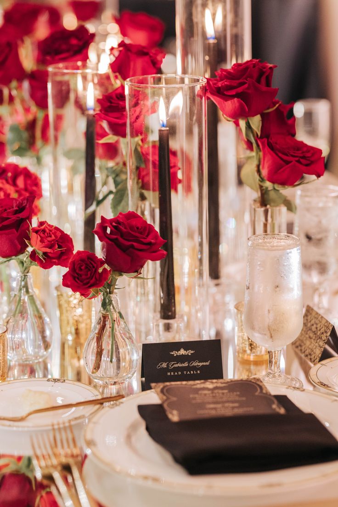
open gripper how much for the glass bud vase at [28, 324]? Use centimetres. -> 5.1 cm.
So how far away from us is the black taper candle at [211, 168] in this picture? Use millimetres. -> 1382 mm.
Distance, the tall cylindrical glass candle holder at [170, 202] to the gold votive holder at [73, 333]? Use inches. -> 8.5 in.
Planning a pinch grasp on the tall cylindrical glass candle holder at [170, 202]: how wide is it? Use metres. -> 0.093 m.
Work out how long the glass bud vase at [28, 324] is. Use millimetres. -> 105 mm.
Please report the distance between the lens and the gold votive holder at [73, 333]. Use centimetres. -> 128.1 cm.
